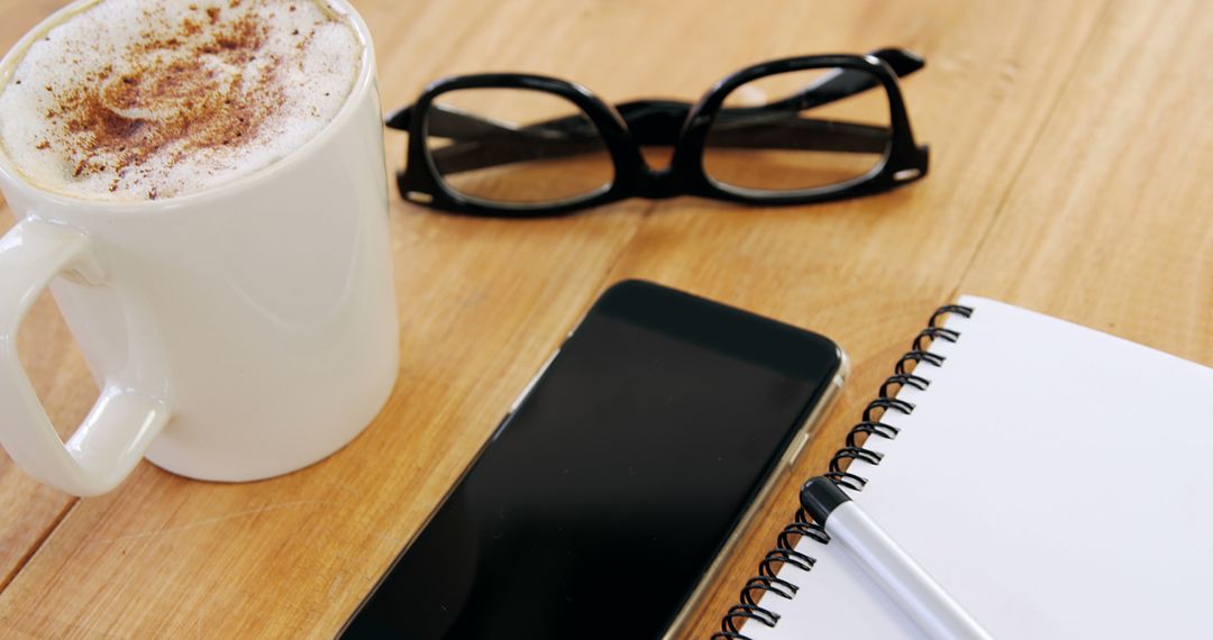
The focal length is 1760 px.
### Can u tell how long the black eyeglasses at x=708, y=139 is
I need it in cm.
I'd guess 13.6 centimeters.

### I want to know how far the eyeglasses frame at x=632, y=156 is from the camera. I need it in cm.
I'd estimate 46.4 centimeters.

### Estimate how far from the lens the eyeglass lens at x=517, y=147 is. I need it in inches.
The camera is 19.1 inches from the eyeglass lens at x=517, y=147.

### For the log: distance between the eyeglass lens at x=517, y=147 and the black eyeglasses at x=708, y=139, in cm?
Roughly 5.2 centimeters.

